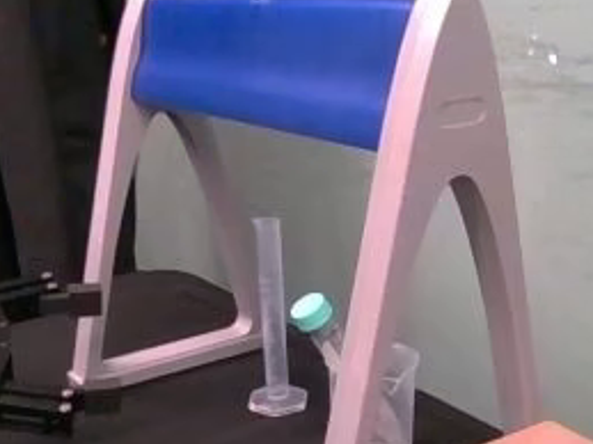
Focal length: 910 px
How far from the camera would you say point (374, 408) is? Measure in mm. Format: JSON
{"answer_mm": 417}
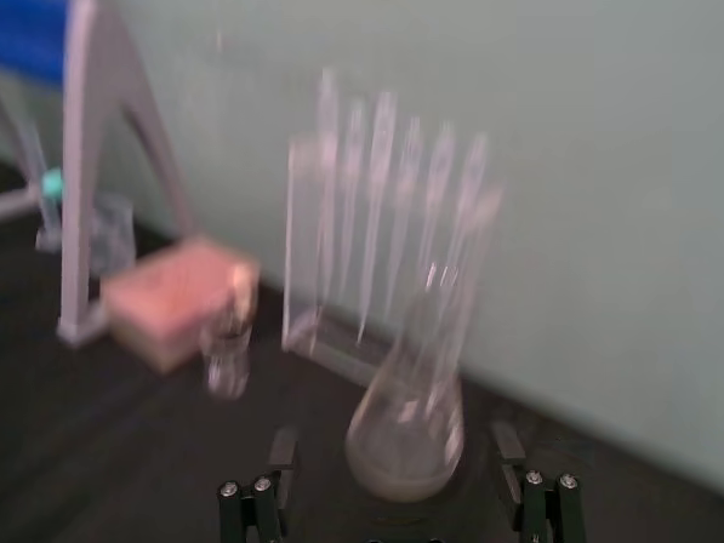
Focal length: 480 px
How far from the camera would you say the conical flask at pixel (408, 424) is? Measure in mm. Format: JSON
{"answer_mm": 371}
